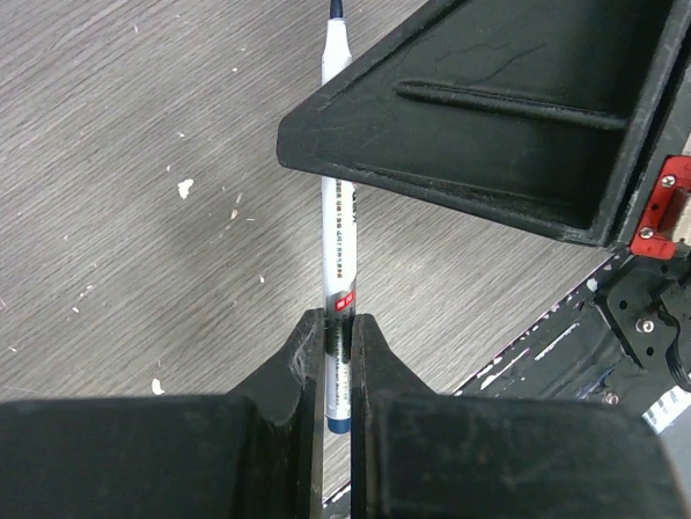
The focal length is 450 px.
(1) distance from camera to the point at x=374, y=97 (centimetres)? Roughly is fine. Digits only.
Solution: 11
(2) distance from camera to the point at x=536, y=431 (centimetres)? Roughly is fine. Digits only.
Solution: 4
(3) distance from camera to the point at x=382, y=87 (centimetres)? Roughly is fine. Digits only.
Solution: 11
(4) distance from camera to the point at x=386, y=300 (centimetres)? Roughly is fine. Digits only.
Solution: 27
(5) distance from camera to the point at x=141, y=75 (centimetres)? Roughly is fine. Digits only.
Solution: 23
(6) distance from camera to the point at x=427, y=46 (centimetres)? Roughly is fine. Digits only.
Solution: 10
